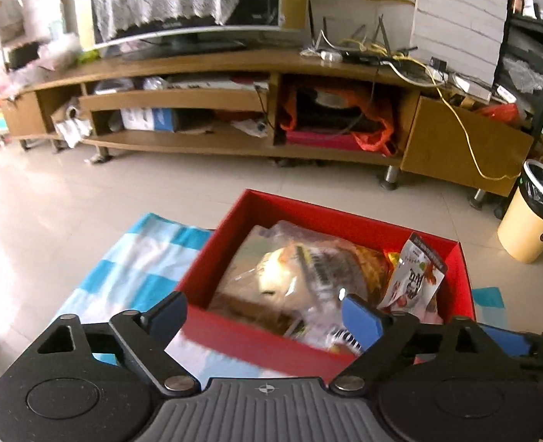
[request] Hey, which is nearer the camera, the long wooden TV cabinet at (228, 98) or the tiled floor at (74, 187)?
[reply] the long wooden TV cabinet
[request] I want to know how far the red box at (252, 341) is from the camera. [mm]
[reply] 223mm
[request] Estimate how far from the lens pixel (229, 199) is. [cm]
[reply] 87.5cm
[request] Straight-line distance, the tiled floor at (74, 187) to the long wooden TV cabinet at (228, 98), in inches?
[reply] 27.7in
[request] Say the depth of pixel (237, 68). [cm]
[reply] 71.4cm
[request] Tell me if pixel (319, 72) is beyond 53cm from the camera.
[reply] yes
